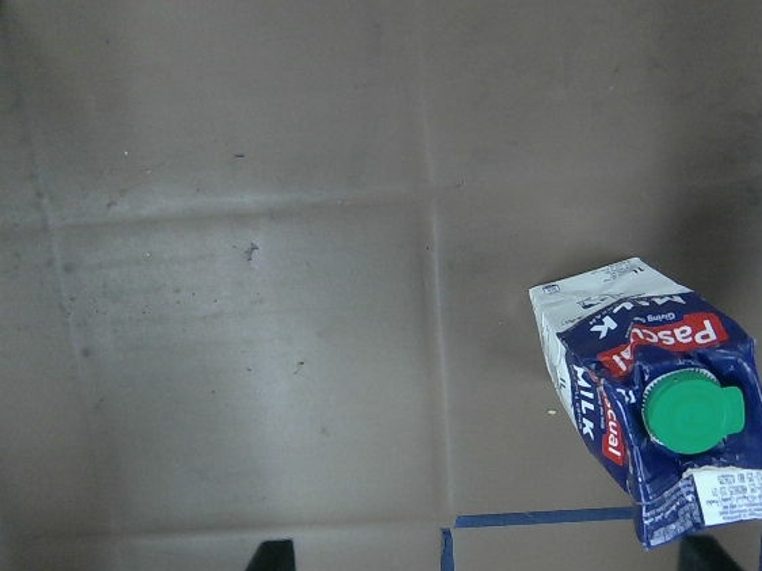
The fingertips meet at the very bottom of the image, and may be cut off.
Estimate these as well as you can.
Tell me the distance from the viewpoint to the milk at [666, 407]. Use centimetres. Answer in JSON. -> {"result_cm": 23.9}
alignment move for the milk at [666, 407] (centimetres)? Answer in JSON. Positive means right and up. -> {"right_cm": 7.4, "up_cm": 1.9}
